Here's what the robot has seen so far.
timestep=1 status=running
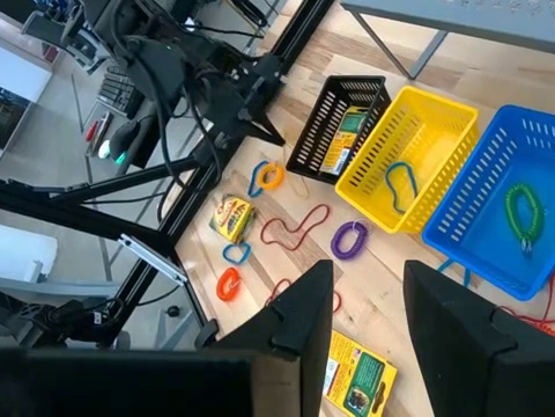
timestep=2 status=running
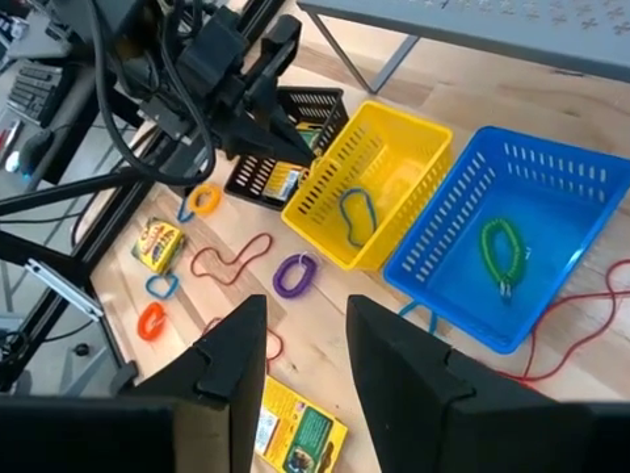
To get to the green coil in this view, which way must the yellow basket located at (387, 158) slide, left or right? Right.
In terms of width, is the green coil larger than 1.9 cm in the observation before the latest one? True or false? True.
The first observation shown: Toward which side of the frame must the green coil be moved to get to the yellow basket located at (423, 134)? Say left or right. Left.
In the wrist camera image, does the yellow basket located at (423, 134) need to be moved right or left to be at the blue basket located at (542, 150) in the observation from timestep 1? Right.
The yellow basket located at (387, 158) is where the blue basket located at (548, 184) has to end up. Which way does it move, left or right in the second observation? Left.
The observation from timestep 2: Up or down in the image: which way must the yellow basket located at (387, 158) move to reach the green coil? Down.
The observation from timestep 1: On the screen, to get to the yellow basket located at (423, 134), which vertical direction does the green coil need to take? Up.
